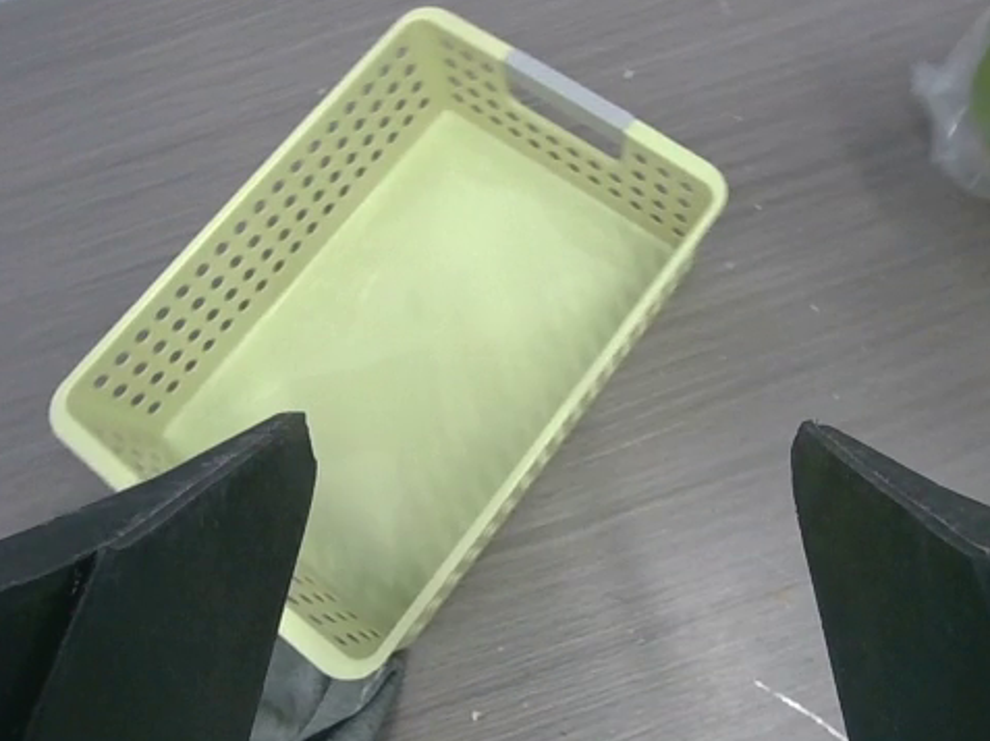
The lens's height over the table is 44.4 centimetres.
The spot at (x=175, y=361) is 3.7 centimetres above the table.
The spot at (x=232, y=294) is 3.9 centimetres above the table.
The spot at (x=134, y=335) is 7.6 centimetres above the table.
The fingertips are 29.7 centimetres off the table.
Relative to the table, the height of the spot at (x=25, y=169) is 0.0 centimetres.
